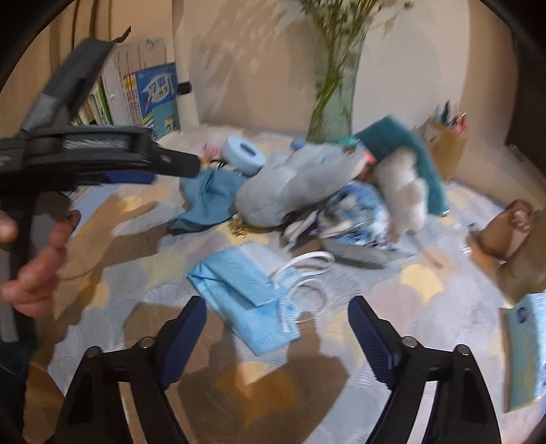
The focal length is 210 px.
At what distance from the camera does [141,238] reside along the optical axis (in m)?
0.208

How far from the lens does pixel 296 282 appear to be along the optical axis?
0.174m

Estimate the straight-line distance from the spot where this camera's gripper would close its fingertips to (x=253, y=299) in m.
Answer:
0.024

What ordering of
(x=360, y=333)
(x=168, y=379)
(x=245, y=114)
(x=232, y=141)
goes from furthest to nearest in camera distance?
(x=245, y=114), (x=232, y=141), (x=360, y=333), (x=168, y=379)

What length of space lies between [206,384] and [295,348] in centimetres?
7.0

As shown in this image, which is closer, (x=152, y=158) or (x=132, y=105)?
(x=152, y=158)

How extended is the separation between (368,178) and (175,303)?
0.243 m

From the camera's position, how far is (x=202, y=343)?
0.451 ft

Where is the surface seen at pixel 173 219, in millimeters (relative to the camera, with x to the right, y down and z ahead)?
(-121, -27, 228)

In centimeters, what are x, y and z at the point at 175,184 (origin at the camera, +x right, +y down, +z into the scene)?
(-14.7, -8.3, 27.8)

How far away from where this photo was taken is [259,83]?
1.217 ft

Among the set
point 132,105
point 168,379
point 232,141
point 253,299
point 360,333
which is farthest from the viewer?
point 132,105

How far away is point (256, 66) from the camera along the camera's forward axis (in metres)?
0.341

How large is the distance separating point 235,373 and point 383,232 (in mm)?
158

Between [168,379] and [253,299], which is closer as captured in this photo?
[168,379]

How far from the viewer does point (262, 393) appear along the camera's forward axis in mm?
114

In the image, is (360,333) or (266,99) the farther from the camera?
(266,99)

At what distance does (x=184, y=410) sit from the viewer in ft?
0.331

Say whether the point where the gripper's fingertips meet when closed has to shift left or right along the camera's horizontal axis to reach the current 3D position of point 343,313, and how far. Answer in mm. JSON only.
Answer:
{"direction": "right", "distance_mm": 54}

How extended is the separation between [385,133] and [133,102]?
0.479 m

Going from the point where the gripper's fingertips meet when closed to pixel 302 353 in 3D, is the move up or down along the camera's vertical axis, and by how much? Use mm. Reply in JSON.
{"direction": "down", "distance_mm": 43}

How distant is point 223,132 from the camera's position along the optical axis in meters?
0.398

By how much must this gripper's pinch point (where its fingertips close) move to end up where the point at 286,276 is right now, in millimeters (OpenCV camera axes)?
(9, -7, 47)

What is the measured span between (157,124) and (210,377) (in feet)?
1.726

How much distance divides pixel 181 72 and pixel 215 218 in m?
0.390

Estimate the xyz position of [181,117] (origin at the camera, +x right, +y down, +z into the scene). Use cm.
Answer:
(-22.2, -29.4, 39.9)

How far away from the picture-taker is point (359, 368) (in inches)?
4.89
